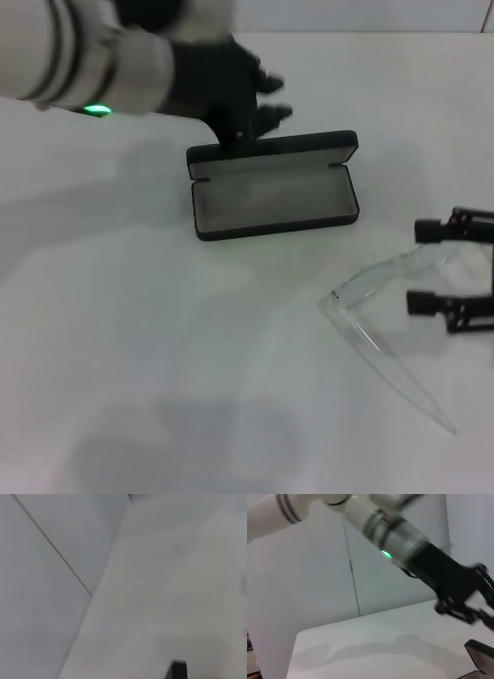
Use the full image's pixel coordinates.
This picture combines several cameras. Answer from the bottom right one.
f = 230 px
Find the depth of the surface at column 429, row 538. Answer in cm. 84.9 centimeters
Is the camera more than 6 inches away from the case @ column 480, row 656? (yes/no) yes
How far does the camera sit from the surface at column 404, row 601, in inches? 35.1 inches
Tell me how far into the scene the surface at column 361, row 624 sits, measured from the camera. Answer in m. 0.776 meters
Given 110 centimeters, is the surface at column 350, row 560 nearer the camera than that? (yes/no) yes
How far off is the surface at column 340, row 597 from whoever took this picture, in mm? 836 millimeters
